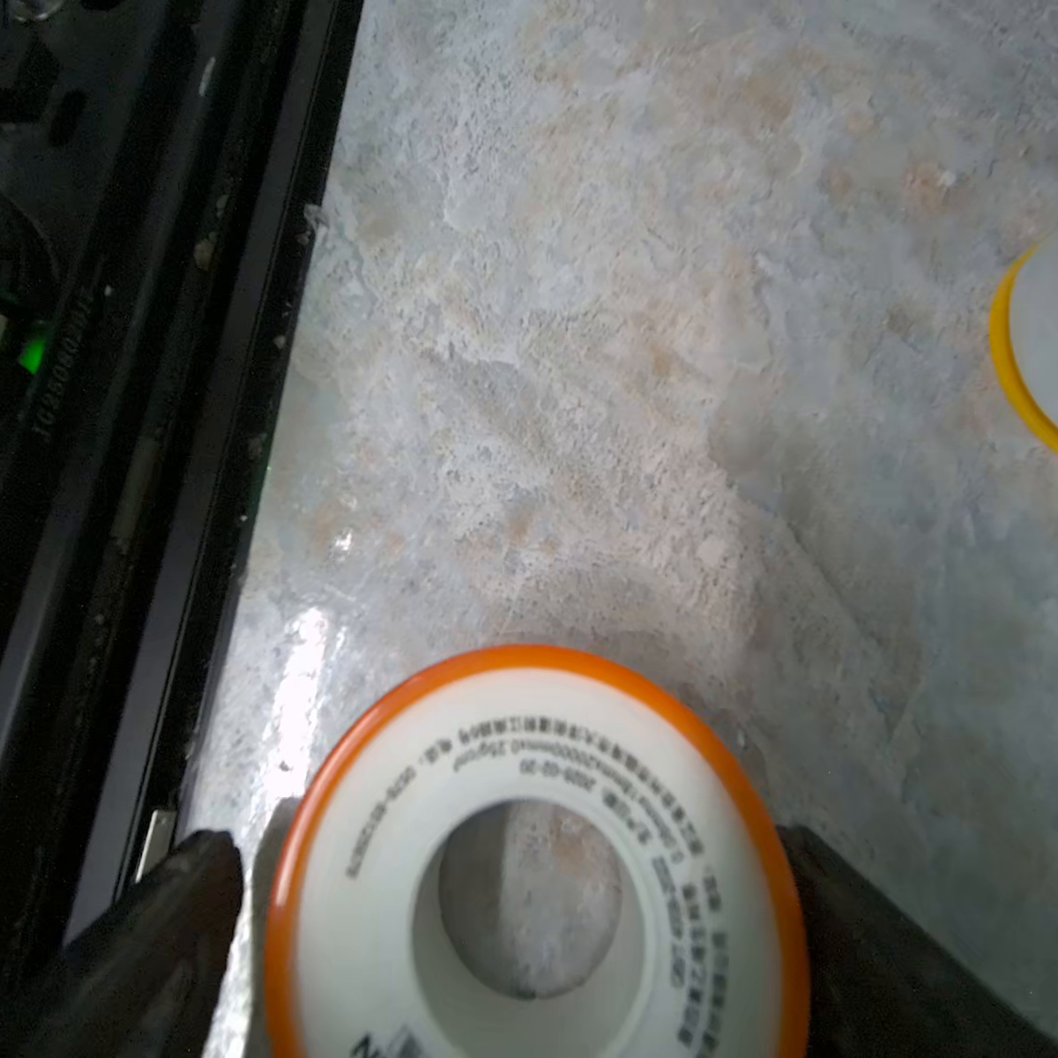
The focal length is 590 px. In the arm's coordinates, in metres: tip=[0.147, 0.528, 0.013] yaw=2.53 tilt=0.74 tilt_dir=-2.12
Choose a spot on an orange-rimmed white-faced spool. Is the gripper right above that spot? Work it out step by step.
Orange-rimmed white-faced spool: pixel (513, 721)
Where the gripper would land: (495, 849)
Offset right in the image ≈ 0.004 m
Offset up in the image ≈ 0.020 m
Image right, in the arm's axes = (cos(yaw), sin(yaw)) = (cos(2.53), sin(2.53)) = (-0.819, 0.574)
Image up, in the arm's axes = (-sin(yaw), cos(yaw)) = (-0.574, -0.819)
Move = offset right * image right + offset up * image up = 0.004 * (-0.819, 0.574) + 0.020 * (-0.574, -0.819) = (-0.015, -0.014) m
New position = tip + move = (0.147, 0.528) + (-0.015, -0.014) = (0.132, 0.514) m
Length of the move = sqrt((-0.015)^2 + (-0.014)^2) = 0.021 m
Lined up (within 0.02 m)? 0.021 >= 0.02, so no
